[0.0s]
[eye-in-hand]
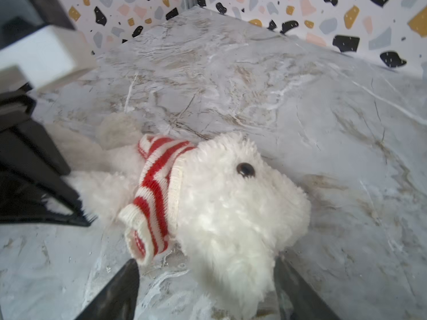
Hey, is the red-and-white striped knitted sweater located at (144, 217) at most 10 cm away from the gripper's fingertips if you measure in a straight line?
yes

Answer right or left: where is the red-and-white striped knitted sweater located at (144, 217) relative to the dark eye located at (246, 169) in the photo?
left

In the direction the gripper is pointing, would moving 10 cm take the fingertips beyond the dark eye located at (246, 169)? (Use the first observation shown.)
yes

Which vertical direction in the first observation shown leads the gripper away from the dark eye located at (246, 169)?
down

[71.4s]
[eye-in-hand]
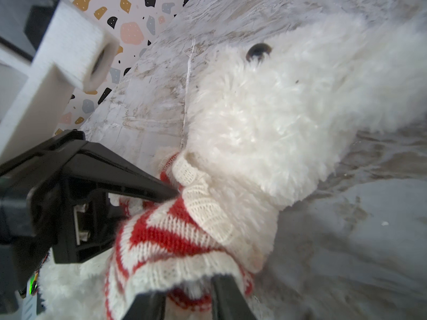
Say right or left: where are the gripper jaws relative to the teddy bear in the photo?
left

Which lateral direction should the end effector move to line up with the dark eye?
right

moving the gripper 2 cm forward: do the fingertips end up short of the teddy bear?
yes

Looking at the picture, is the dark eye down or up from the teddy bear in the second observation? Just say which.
up

